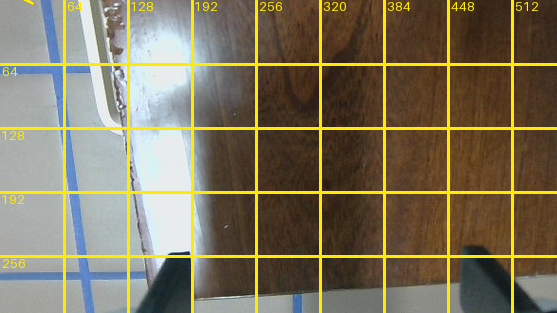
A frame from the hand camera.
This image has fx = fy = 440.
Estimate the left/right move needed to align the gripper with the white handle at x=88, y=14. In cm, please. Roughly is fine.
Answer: left 14
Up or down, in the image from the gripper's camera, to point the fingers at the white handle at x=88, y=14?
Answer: up
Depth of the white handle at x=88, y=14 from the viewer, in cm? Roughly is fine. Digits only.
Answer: 28
